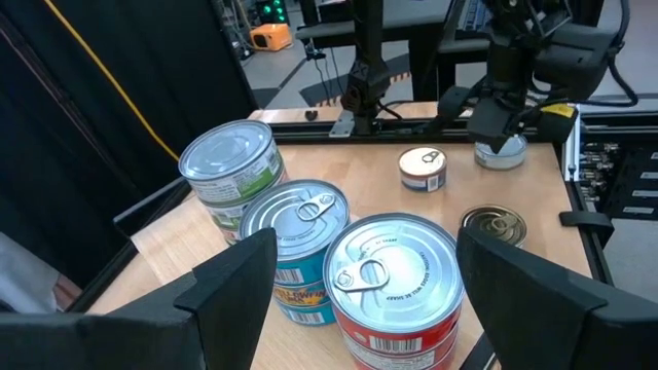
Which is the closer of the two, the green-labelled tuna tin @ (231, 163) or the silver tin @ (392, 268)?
the silver tin
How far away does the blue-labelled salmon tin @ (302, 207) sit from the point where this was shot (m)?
0.265 m.
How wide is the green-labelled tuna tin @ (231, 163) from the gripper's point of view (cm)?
I'd estimate 8.0 cm.
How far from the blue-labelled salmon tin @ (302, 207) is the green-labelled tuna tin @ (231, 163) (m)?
roughly 0.068 m
